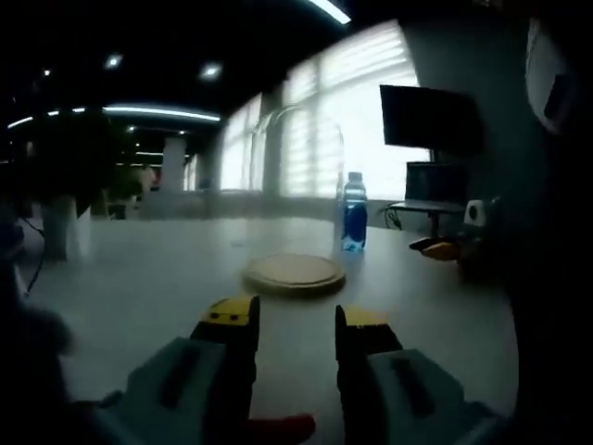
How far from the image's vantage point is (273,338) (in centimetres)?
15.9

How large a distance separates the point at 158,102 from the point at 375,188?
4049 millimetres

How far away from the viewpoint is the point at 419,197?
3.204 ft

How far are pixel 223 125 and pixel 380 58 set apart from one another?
13.560ft

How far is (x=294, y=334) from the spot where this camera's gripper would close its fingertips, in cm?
8.3

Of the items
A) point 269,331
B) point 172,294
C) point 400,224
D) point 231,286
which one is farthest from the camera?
point 400,224

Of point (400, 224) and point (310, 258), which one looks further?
point (400, 224)

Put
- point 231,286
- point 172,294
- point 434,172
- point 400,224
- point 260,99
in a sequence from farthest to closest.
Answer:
point 260,99
point 400,224
point 434,172
point 231,286
point 172,294

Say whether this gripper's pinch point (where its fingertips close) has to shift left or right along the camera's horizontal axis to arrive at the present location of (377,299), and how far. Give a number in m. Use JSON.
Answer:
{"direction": "right", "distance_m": 0.109}

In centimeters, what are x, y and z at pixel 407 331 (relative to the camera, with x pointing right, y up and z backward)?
(11.3, -12.5, -15.8)

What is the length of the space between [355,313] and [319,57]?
285.3 cm

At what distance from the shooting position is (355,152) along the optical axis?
1.688m

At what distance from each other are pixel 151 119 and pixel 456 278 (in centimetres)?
512.4

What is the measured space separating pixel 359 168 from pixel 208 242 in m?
1.465

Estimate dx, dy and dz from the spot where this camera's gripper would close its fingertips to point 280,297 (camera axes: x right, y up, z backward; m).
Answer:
(-0.026, -0.063, -0.126)

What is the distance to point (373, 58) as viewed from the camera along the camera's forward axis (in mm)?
1386

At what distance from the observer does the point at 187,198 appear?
1.047m

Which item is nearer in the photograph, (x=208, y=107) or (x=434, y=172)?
(x=434, y=172)

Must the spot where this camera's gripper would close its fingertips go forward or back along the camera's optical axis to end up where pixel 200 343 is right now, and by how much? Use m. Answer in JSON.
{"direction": "back", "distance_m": 0.066}

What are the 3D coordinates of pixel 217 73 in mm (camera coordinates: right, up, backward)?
(-1409, 2355, -2443)

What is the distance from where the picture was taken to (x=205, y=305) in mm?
203

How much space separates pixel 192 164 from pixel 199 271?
5.480 meters

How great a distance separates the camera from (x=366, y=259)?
0.441 metres

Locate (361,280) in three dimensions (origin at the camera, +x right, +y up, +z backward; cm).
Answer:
(10.5, -11.5, -31.4)

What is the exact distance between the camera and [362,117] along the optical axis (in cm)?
159.2

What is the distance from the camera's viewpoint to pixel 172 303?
0.188 m
